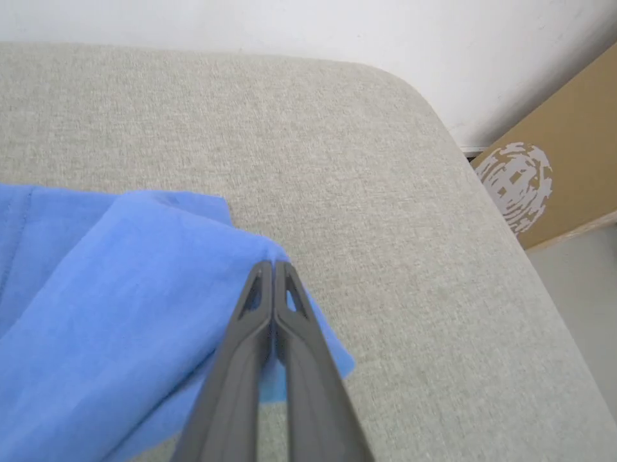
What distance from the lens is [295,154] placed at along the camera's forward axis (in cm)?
22.6

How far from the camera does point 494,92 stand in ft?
2.003

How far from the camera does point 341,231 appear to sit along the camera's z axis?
0.659 feet

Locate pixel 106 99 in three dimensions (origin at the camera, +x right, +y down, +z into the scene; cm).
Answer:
(-13.2, -8.7, 20.1)

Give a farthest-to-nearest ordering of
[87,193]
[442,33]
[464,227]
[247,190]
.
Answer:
[442,33] → [464,227] → [247,190] → [87,193]

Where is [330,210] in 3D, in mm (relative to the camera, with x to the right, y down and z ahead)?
(14, -13, 207)

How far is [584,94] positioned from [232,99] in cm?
63.1

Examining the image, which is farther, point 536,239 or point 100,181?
point 536,239

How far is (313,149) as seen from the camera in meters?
0.233

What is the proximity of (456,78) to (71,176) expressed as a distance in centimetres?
57.4

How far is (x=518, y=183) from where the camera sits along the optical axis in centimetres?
71.1

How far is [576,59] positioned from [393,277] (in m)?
0.666

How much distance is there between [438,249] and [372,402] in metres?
0.111

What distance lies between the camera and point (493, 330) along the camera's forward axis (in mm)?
196

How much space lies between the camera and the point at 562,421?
17.6 centimetres

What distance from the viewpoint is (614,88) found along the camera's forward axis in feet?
1.738

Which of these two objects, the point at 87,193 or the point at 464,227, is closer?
the point at 87,193

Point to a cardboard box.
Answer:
[604, 148]
